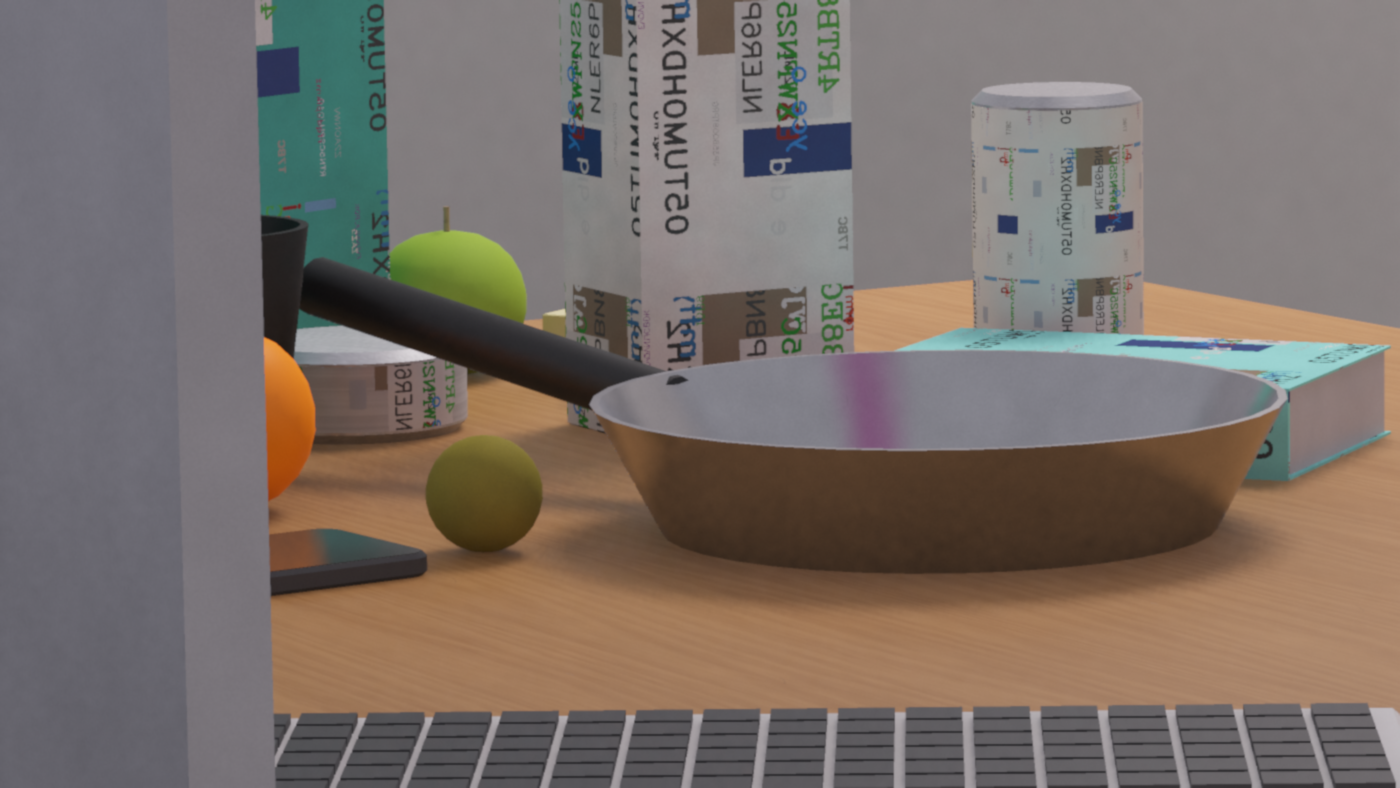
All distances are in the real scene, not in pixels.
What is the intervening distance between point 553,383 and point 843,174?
0.19 m

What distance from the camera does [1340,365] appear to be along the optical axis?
7.851 ft

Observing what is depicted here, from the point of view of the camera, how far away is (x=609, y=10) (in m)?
2.45

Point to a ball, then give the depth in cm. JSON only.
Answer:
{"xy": [484, 493], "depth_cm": 219.6}

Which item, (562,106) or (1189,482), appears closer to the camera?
(1189,482)

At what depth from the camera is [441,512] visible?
2203mm

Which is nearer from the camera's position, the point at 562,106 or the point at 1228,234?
the point at 562,106

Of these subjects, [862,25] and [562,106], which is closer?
[562,106]

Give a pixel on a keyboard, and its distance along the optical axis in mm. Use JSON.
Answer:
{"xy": [849, 748], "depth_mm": 1786}

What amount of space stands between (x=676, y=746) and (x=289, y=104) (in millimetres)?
802

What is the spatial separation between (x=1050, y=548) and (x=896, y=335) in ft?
1.93

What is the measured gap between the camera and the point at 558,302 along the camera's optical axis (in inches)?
242.64

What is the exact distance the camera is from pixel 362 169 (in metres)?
2.59

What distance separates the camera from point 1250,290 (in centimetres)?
558.8

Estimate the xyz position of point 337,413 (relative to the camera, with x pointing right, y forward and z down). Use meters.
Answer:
(-0.136, 2.458, 0.007)

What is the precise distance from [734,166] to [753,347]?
0.07 meters

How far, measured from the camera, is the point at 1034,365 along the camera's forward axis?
2355 millimetres

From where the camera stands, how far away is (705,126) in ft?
8.03

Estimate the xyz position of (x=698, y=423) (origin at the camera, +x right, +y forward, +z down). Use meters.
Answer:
(-0.001, 2.318, 0.010)
